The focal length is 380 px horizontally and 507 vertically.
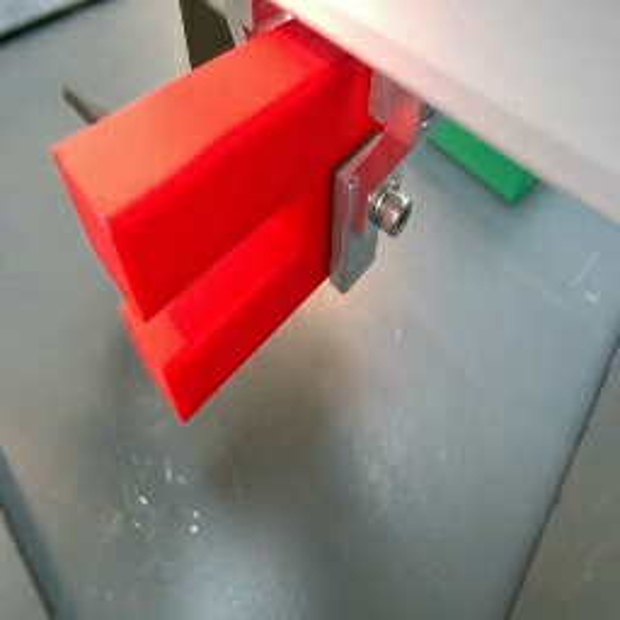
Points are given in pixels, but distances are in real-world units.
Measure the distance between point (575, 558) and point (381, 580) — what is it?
0.233 feet

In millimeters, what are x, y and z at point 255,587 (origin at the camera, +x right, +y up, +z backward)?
(-19, -83, -150)

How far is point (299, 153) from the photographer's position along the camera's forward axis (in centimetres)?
10.6

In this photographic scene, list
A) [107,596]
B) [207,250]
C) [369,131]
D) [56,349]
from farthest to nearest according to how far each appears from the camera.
[56,349] > [107,596] > [369,131] > [207,250]

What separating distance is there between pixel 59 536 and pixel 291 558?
0.098 meters

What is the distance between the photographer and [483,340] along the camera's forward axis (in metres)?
0.203

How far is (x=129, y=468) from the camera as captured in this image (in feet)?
0.561

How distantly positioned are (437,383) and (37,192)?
273 mm

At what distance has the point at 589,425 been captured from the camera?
0.563 ft

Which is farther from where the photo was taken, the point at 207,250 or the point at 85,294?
the point at 85,294

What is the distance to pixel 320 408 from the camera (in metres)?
0.185

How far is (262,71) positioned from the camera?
10.0cm

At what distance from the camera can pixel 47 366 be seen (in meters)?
0.195

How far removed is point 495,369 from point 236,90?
0.545ft

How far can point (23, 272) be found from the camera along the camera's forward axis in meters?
0.224

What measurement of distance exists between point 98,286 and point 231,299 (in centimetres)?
14.2

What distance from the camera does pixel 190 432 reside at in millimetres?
179

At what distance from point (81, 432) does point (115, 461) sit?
22 mm

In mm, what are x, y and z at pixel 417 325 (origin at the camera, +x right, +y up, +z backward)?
(63, -6, -207)

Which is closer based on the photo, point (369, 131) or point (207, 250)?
point (207, 250)

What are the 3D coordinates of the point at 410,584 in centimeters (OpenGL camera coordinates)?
(4.3, -8.3, -15.0)

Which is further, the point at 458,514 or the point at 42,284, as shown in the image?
the point at 42,284

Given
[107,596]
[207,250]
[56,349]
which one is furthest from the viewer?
[56,349]
